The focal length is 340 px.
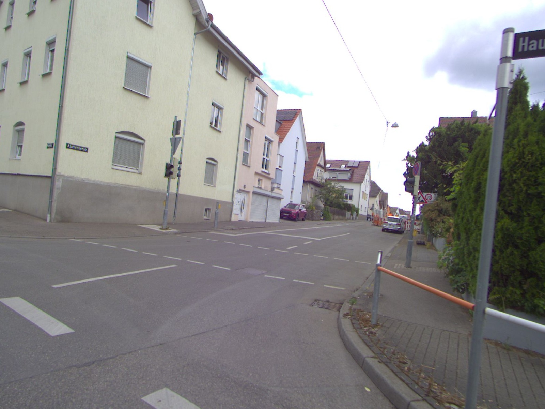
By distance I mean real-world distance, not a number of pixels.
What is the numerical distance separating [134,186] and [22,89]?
634cm

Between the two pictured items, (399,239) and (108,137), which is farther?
(399,239)

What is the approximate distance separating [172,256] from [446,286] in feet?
22.7

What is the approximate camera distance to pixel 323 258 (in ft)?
37.1

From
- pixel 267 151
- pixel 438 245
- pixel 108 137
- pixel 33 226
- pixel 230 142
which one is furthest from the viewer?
pixel 267 151

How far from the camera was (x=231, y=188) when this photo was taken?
20977 millimetres

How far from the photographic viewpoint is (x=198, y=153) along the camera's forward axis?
17645mm

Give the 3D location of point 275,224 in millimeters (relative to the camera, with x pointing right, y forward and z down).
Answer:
(201, 25706, 1474)

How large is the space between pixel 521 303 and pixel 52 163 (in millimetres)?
13894

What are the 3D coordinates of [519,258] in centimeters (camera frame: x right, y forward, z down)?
(308, 426, 65)

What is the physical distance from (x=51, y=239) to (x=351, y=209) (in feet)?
176

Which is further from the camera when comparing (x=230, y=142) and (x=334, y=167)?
(x=334, y=167)

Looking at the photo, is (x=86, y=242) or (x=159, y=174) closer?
(x=86, y=242)

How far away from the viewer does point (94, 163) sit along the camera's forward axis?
12.9 meters

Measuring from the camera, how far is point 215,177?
19446mm

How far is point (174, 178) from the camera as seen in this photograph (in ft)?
47.3

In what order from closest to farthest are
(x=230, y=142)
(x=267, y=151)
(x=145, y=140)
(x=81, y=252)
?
(x=81, y=252) → (x=145, y=140) → (x=230, y=142) → (x=267, y=151)

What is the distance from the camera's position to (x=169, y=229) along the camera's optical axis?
14.2m

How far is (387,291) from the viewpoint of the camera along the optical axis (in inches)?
289

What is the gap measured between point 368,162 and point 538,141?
69.9 meters

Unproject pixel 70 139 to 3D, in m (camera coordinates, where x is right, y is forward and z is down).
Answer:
(-7.37, 12.13, -2.26)

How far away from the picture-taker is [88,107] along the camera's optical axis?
12.5 m

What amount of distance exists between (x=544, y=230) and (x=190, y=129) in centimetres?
1526
